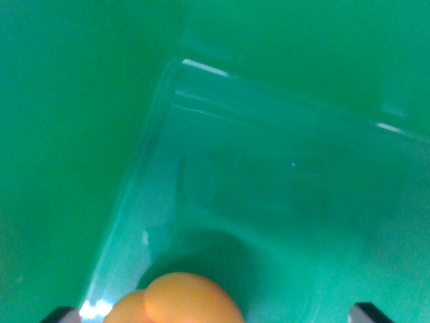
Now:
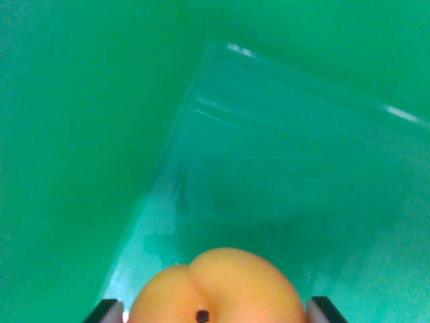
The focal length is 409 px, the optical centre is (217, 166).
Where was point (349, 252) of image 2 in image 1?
[315, 253]
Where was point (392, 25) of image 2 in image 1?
[331, 37]
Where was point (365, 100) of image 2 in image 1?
[322, 105]
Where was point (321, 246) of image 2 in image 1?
[288, 249]
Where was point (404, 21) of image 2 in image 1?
[341, 33]
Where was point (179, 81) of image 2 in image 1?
[140, 97]
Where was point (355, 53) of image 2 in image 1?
[305, 63]
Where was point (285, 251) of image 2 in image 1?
[254, 255]
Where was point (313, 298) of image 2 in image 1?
on the gripper
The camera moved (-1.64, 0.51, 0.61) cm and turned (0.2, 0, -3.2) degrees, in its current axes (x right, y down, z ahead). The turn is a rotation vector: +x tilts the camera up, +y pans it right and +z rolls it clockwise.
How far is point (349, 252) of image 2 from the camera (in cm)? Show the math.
Same point in image 1: (315, 253)
Lens distortion: small
Without the rotation = (315, 253) rotated by (-0.2, 0, 3.2) degrees = (310, 260)
Shift in x = 310 − 349 = -39 px
Pixels from centre = 310 − 217 = 93 px
Depth = (focal length × move right − pixels from centre × move ahead) / shift = (409 × (-1.64) − 93 × 0.61) / (-39) = (-670.76 − 56.73) / (-39) = -727.49 / (-39) = 18.7 cm
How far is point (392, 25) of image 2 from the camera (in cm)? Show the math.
Same point in image 1: (331, 37)
Lens distortion: small
Without the rotation = (331, 37) rotated by (-0.2, 0, 3.2) degrees = (338, 45)
Shift in x = 338 − 392 = -54 px
Pixels from centre = 338 − 217 = 121 px
Depth = (focal length × move right − pixels from centre × move ahead) / shift = (409 × (-1.64) − 121 × 0.61) / (-54) = (-670.76 − 73.81) / (-54) = -744.57 / (-54) = 13.8 cm
